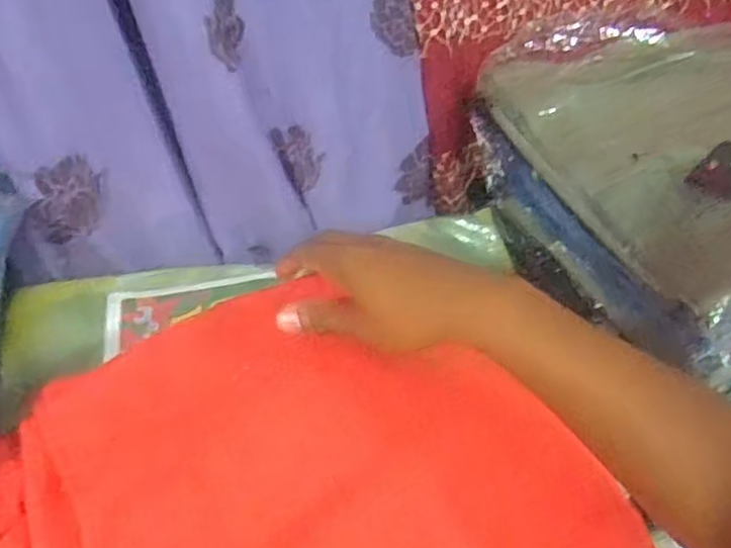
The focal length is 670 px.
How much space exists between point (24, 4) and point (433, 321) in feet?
1.16

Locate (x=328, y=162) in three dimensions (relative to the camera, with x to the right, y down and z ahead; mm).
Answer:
(-32, -101, 613)

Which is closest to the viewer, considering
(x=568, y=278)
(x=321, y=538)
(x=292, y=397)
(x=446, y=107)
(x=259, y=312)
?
(x=321, y=538)

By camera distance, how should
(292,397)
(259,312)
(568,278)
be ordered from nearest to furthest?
(292,397) < (259,312) < (568,278)

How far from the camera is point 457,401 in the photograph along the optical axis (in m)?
0.43

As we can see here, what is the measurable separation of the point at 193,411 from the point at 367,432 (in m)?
0.11

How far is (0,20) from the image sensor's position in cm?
48.4

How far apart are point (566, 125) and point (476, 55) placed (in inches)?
4.78

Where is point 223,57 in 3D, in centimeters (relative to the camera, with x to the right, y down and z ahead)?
(-10.1, -15.8, 50.5)

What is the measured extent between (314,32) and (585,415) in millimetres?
374

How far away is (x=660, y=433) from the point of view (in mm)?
303

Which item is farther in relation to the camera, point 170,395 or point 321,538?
point 170,395

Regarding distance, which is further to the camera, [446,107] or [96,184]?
[446,107]

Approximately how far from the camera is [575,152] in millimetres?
537

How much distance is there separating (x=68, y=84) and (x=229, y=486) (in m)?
0.32

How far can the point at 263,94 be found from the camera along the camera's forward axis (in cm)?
56.7

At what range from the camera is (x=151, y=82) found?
1.769 ft

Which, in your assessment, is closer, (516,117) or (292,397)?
(292,397)

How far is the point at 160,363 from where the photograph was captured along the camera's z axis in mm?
478

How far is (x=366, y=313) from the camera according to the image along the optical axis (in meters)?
0.40

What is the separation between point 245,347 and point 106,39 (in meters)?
0.24

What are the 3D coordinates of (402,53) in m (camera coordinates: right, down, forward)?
(0.033, -0.189, 0.572)

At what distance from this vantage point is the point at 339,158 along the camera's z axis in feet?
2.02
